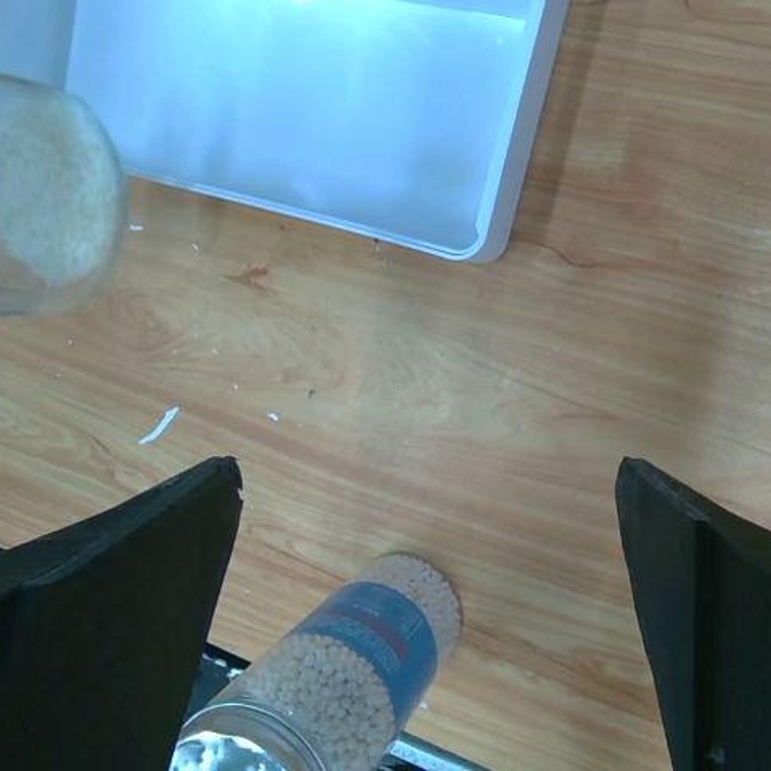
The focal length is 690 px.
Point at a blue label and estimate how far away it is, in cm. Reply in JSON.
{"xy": [367, 617], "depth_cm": 27.1}
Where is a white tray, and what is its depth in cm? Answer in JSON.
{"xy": [330, 111], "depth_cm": 32.2}
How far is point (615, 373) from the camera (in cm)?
30.0
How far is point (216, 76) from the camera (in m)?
0.337
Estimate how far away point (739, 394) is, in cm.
28.6
